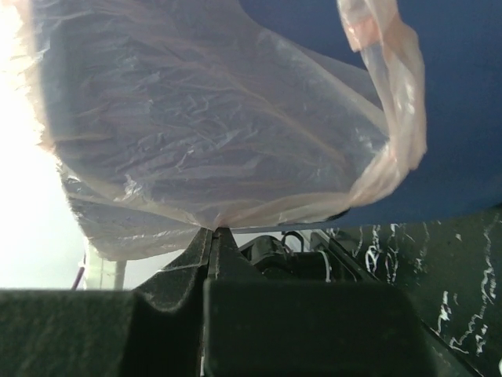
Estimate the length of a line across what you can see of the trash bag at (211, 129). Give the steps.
True size ≈ 13.7 cm
Edge pixels: (41, 129), (424, 129)
Size in pixels = 424 - 41 = 383 px
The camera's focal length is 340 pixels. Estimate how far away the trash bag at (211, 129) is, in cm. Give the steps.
Depth = focal length · true size / size in pixels = 340 · 13.7 / 383 = 12.2 cm
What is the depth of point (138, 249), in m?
0.152
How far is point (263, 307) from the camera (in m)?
0.033
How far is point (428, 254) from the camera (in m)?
0.326
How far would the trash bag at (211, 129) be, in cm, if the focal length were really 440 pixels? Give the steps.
Depth = focal length · true size / size in pixels = 440 · 13.7 / 383 = 15.7 cm
